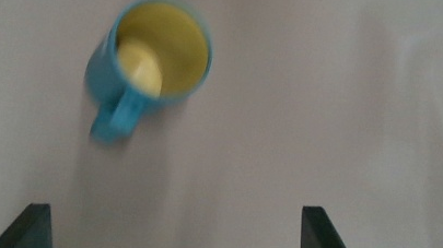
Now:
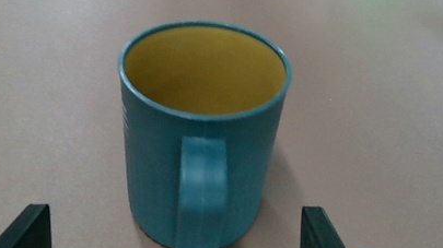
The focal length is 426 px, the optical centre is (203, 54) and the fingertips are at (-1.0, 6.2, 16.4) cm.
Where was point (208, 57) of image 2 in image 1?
[173, 24]
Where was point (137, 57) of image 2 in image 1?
[131, 11]
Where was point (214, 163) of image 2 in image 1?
[133, 114]
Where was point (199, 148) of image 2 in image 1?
[130, 101]
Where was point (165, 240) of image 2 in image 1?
[96, 102]
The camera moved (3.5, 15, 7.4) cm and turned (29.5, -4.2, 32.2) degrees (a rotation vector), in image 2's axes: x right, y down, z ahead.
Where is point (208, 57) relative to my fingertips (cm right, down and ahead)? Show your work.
Match in image 1: (173, 24)
Lens distortion: small
With the camera's turn undone = (173, 24) rotated by (-29.5, 4.2, -32.2) degrees = (255, 259)
Parallax in y = 259 - 57 = 202 px
Pixels from centre = 259 - 54 = 205 px
Depth = (focal length · move down - pixels from centre · move ahead) / parallax = (426 · 15 - 205 · 7.4) / 202 = (6390 - 1517) / 202 = 4873 / 202 = 24.1 cm
Right of the camera = (x - centre x) · depth / focal length = (208 - 203) · 24.1 / 426 = 0.3 cm
Down from the camera = (y - centre y) · depth / focal length = (57 - 54) · 24.1 / 426 = 0.2 cm
Offset = (right, down, depth) - fingertips = (0.3, 0.2, 24.1) - (-1.0, 6.2, 16.4) = (1.3, -6.0, 7.7) cm
Is that point where the fingertips would close? no
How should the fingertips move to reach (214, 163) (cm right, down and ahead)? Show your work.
Match in image 1: (133, 114)
Lens distortion: small
With the camera's turn undone = (133, 114) rotated by (-29.5, 4.2, -32.2) degrees = (275, 396)
Parallax in y = 396 - 163 = 233 px
Pixels from centre = 396 - 54 = 342 px
Depth = (focal length · move down - pixels from centre · move ahead) / parallax = (426 · 15 - 342 · 7.4) / 233 = (6390 - 2530.8) / 233 = 3859.2 / 233 = 16.6 cm
Right of the camera = (x - centre x) · depth / focal length = (214 - 203) · 16.6 / 426 = 0.4 cm
Down from the camera = (y - centre y) · depth / focal length = (163 - 54) · 16.6 / 426 = 4.2 cm
Offset = (right, down, depth) - fingertips = (0.4, 4.2, 16.6) - (-1.0, 6.2, 16.4) = (1.4, -2.0, 0.2) cm
Is that point where the fingertips would close? no
